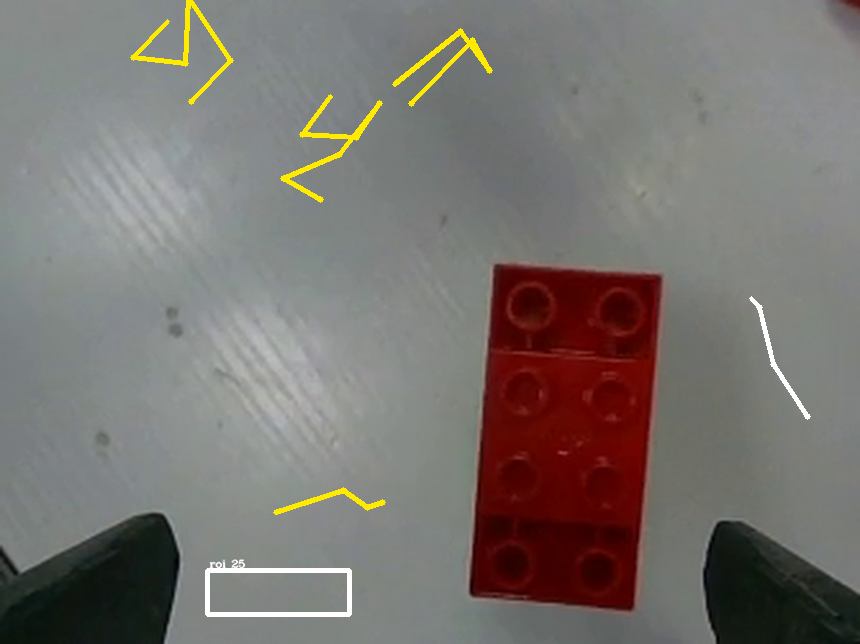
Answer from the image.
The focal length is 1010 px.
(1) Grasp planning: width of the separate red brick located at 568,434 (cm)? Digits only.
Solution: 3.1
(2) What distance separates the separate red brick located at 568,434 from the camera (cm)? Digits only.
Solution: 18.6
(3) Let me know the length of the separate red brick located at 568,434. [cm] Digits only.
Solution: 6.2
